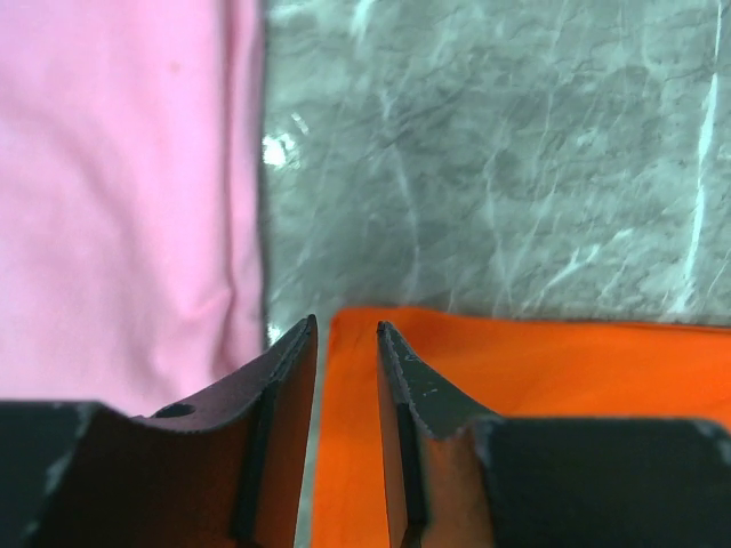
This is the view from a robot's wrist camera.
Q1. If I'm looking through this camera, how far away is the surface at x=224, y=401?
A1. 8.0 cm

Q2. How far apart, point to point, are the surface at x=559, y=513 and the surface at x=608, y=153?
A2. 18.4 cm

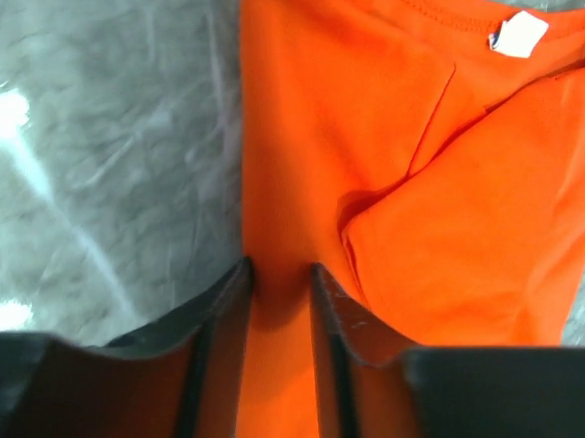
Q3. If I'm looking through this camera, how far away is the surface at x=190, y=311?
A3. 9.5 cm

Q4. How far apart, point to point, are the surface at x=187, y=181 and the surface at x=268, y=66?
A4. 4.7 cm

